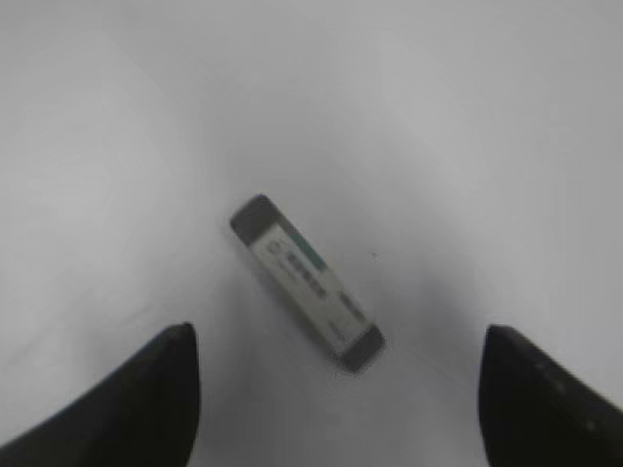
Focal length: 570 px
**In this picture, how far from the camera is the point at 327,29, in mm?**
199 millimeters

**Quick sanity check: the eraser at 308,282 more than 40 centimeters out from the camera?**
no

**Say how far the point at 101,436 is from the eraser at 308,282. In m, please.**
0.108 meters

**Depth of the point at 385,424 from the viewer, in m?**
0.195 meters

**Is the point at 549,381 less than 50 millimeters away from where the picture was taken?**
no

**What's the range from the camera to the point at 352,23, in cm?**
20.1 centimeters

